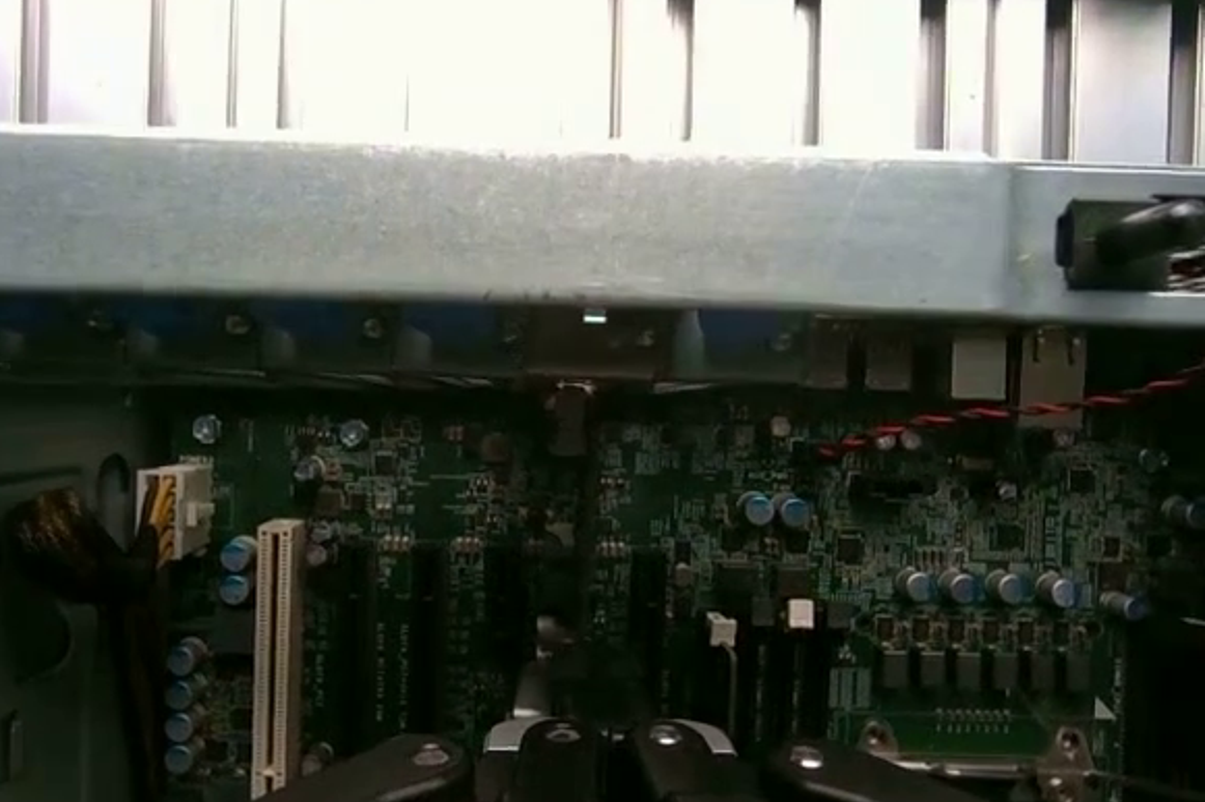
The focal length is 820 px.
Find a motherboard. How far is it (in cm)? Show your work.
Position in the image: (811, 562)
Opposite edges: (175, 601), (1136, 620)
Size in pixels = √((1136 - 175)² + (620 - 601)²) = 961 px
Actual size ≈ 27.4 cm
Distance from the camera = focal length · actual size / size in pixels = 820 · 27.4 / 961 = 23.4 cm
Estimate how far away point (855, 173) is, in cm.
8.2
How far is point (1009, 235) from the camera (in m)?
0.082
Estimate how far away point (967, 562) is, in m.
0.232
